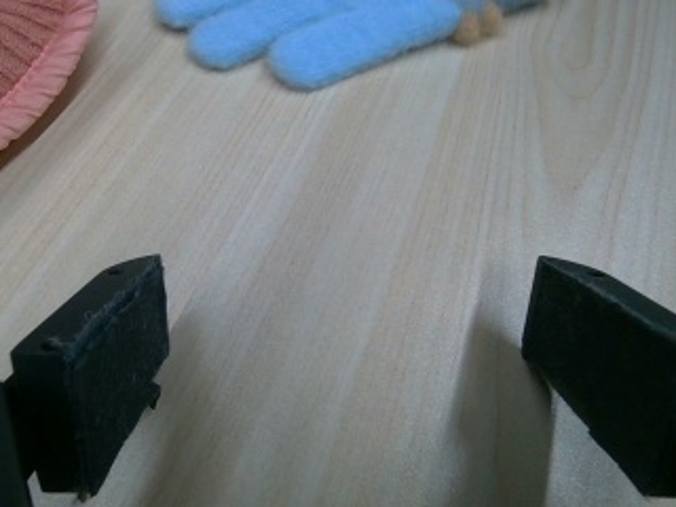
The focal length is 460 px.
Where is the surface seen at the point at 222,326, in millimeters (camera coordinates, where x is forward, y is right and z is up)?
(104, -27, -17)

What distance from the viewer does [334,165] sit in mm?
128

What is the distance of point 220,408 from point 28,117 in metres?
0.095

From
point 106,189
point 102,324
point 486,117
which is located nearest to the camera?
point 102,324

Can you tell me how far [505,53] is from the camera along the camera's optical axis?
0.154m

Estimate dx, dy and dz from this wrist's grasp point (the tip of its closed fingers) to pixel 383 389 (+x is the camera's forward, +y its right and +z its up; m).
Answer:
(-0.014, 0.008, -0.022)

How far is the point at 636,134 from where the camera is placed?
0.141m

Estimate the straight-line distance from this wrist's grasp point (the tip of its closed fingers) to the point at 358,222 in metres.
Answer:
0.017

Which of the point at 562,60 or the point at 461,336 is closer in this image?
the point at 461,336

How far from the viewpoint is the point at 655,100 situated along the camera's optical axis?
0.148m

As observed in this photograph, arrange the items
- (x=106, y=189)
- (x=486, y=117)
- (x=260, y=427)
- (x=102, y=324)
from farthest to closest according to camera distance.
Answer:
(x=486, y=117) → (x=106, y=189) → (x=260, y=427) → (x=102, y=324)

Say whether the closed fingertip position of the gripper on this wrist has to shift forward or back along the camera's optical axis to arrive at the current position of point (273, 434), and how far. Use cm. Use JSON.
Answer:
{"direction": "back", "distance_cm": 2.0}

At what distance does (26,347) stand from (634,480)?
3.44 inches

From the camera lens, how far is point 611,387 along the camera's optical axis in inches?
2.93

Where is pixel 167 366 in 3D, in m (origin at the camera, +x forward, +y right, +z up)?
(0.099, -0.038, -0.025)

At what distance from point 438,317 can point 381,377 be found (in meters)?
0.020

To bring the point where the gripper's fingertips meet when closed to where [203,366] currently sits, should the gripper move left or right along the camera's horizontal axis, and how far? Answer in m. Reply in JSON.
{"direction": "left", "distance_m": 0.031}

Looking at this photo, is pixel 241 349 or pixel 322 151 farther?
pixel 322 151

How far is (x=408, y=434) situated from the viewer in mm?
96

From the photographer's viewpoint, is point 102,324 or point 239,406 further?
point 239,406

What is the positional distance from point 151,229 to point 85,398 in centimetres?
6.4

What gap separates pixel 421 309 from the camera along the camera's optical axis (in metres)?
0.109

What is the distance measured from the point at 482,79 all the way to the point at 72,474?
0.484 feet

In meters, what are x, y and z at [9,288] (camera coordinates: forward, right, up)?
(0.104, -0.079, -0.008)

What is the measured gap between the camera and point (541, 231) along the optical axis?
12.2 centimetres

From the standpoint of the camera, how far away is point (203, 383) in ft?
0.321
